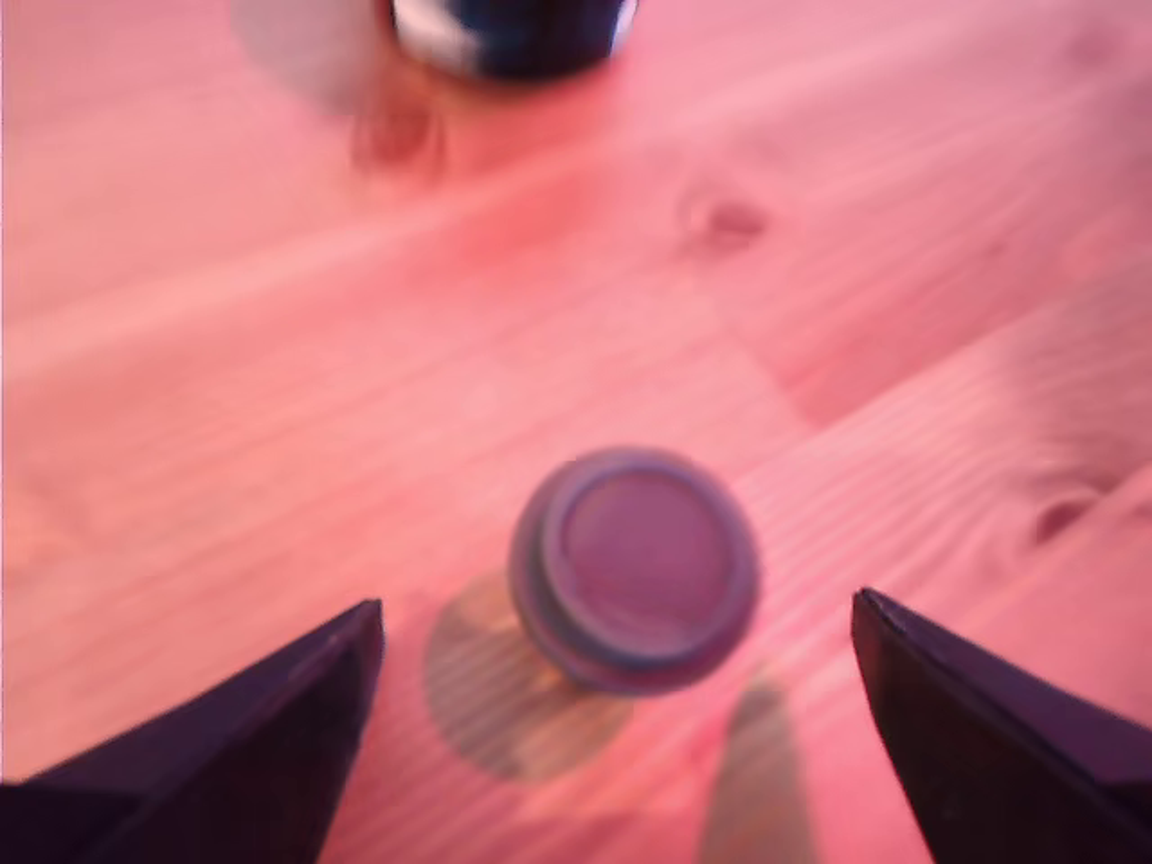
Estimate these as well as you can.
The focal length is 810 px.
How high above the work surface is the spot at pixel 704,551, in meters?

0.043 m

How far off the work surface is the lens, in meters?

0.145 m

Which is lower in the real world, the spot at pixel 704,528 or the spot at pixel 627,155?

the spot at pixel 627,155

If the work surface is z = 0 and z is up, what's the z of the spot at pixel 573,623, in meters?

0.044 m

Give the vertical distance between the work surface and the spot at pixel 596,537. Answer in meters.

0.043 m

